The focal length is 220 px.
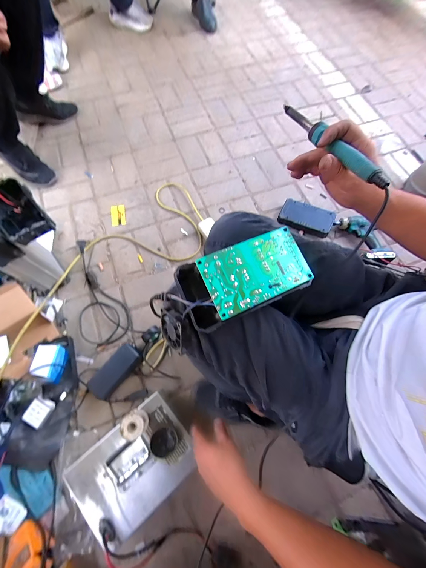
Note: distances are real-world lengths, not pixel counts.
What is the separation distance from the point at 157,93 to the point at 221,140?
41.1 cm

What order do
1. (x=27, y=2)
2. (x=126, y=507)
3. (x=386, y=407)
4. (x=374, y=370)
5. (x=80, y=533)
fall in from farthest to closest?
(x=27, y=2), (x=80, y=533), (x=126, y=507), (x=374, y=370), (x=386, y=407)

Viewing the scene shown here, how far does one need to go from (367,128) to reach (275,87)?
489 mm

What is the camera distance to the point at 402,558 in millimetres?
367

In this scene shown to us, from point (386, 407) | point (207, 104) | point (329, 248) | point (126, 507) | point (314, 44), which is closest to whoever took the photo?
point (386, 407)

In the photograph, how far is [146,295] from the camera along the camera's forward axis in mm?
770

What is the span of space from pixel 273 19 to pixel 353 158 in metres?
1.702

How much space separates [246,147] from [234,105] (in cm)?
23.8

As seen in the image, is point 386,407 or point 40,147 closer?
point 386,407

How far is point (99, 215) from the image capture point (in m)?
0.864

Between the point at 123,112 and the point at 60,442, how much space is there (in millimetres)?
1311

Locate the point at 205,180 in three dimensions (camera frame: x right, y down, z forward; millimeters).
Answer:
(-32, -432, 934)

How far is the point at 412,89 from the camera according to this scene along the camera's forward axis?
3.788ft

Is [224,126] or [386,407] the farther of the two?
[224,126]

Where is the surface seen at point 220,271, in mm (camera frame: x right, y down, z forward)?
(10, -16, 299)

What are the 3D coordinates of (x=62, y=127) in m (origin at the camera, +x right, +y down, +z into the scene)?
(-0.671, -0.694, 0.998)

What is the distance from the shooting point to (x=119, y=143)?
97.8 centimetres

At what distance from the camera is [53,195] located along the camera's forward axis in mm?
889

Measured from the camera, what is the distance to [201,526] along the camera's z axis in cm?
58.3

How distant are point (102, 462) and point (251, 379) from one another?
451 mm

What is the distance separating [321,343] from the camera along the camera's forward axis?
38.7 centimetres

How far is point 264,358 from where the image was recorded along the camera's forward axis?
35.2 cm

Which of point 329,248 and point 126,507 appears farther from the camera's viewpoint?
point 126,507
